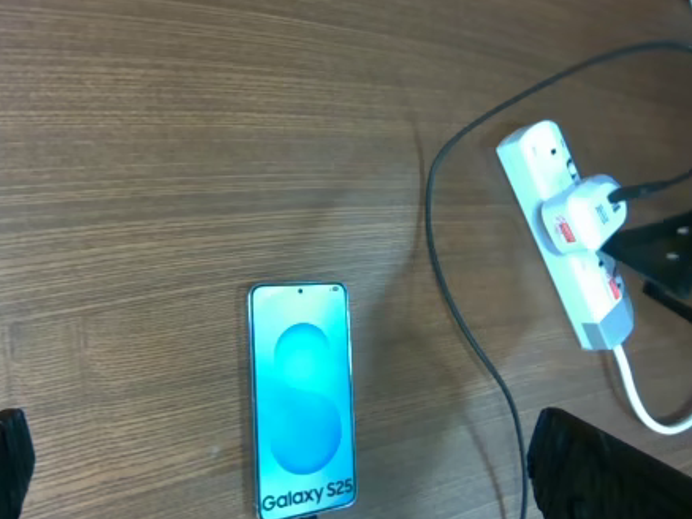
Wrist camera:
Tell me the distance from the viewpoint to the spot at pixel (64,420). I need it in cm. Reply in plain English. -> The spot at pixel (64,420) sits 25.9 cm from the camera.
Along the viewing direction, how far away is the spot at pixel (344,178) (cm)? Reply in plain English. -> In this image, the depth of the spot at pixel (344,178) is roughly 37.0 cm.
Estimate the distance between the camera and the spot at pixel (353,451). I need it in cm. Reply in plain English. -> The spot at pixel (353,451) sits 34.4 cm from the camera.
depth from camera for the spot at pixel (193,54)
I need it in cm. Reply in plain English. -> Looking through the camera, the spot at pixel (193,54) is about 31.7 cm away.
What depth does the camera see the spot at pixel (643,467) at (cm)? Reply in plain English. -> From the viewpoint of this photo, the spot at pixel (643,467) is 7.5 cm away.
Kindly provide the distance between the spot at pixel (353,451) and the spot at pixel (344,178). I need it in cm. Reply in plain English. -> In the real scene, the spot at pixel (353,451) and the spot at pixel (344,178) are separated by 18.8 cm, point to point.
